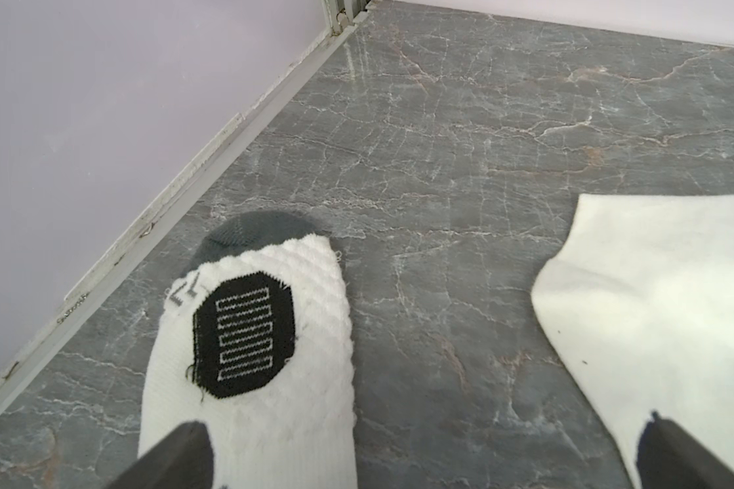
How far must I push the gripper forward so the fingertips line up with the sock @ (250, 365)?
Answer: Approx. 7.6 centimeters.
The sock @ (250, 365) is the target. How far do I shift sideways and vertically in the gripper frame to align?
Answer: 7.1 centimeters to the left and 5.7 centimeters down.
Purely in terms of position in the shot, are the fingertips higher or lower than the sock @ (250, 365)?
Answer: Lower.
